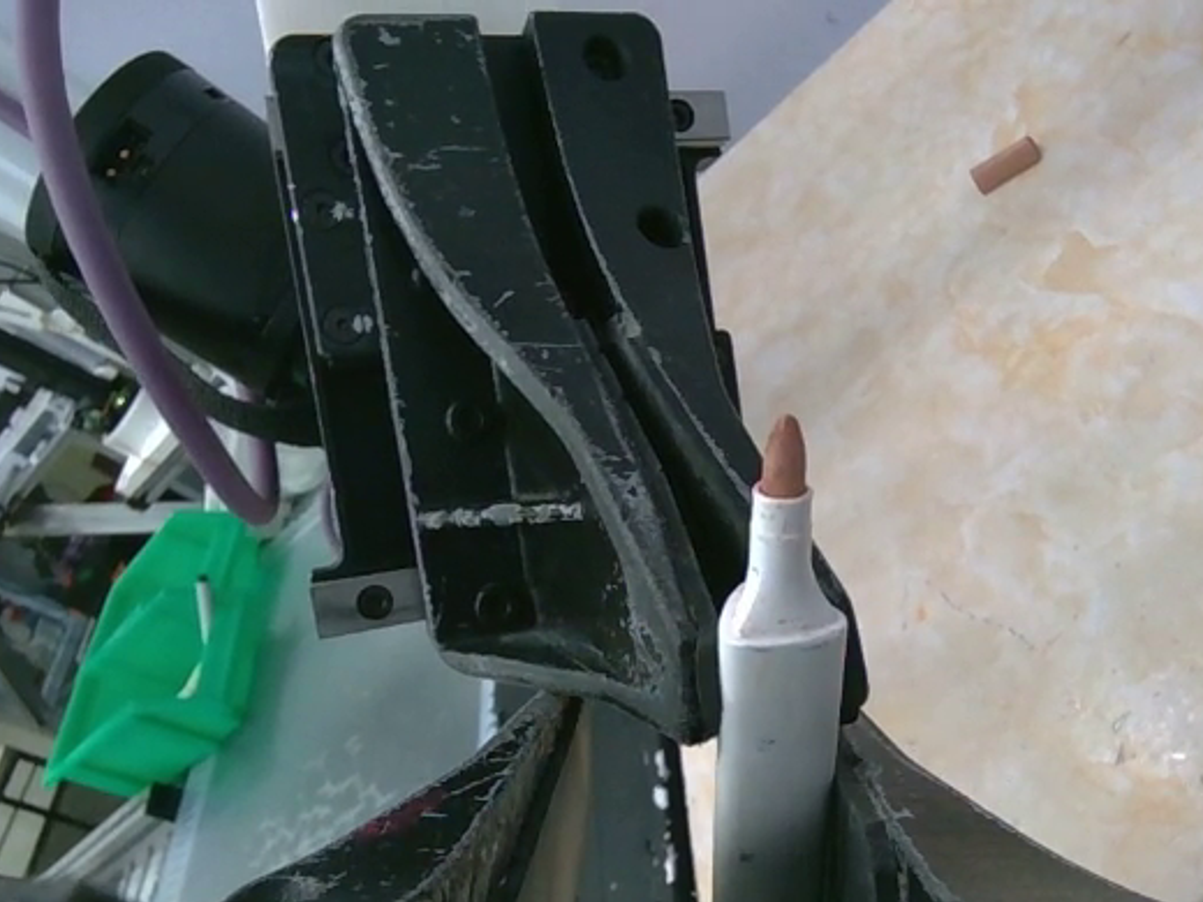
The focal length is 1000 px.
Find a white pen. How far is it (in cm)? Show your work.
Pixel: (783, 630)
Opposite edges: (718, 762), (834, 765)
Size in the image = √((834 - 718)² + (765 - 762)²) = 116 px
Actual size ≈ 1.2 cm
Depth = focal length · actual size / size in the image = 1000 · 1.2 / 116 = 10.3 cm
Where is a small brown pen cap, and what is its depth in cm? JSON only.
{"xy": [1016, 160], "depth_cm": 46.3}
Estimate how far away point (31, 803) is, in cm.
325.2
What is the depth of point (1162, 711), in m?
0.302
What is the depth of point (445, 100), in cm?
14.7
